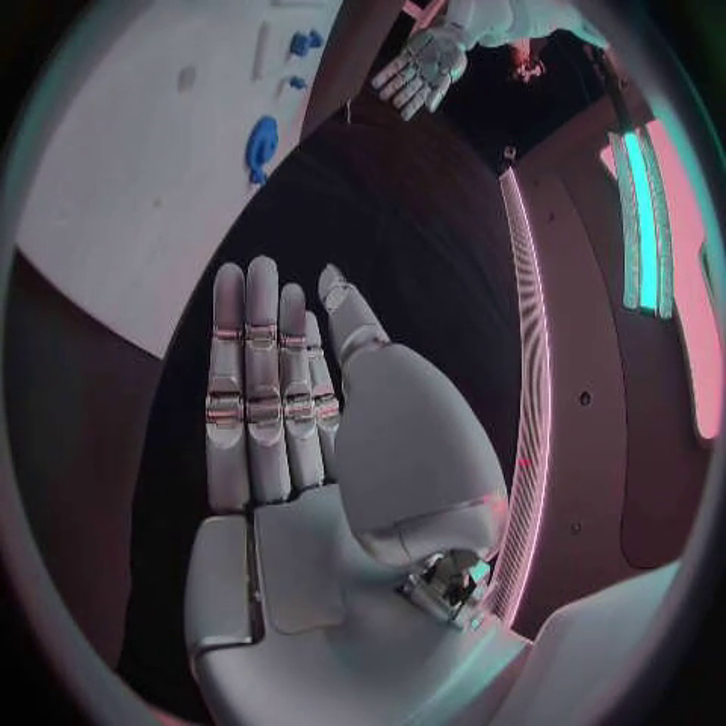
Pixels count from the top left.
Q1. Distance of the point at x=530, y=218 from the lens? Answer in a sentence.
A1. The point at x=530, y=218 is at a depth of 1.632m.

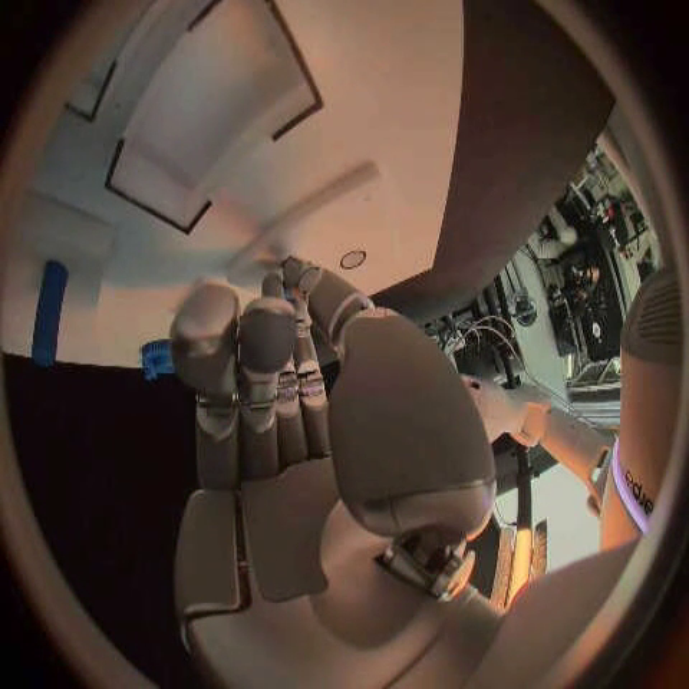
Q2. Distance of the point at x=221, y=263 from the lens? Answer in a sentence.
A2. The point at x=221, y=263 is at a depth of 0.110m.

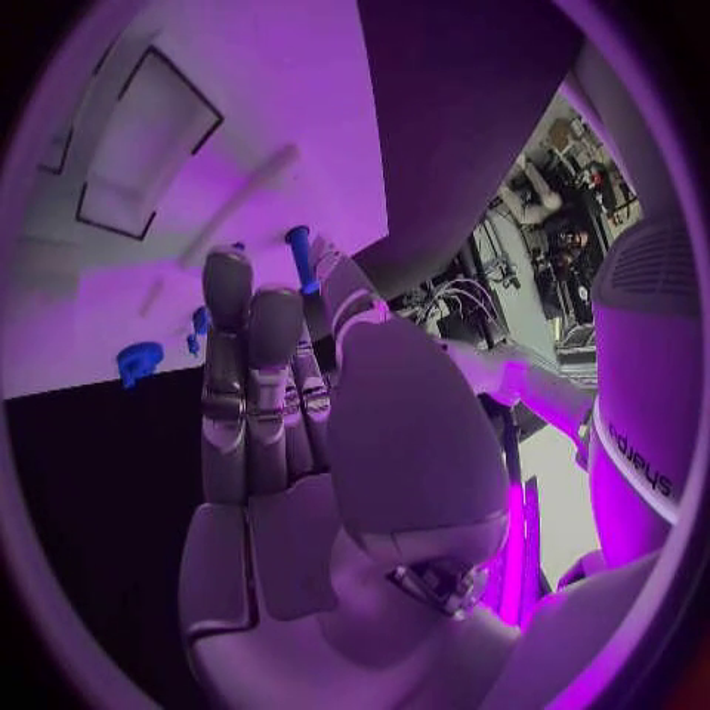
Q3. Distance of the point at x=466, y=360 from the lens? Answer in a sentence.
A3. The point at x=466, y=360 is at a depth of 0.395m.

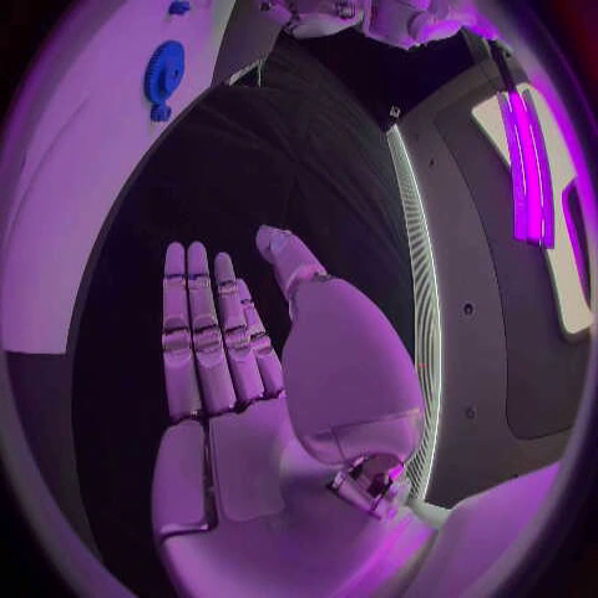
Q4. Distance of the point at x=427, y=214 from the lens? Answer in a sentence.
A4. The point at x=427, y=214 is at a depth of 1.552m.

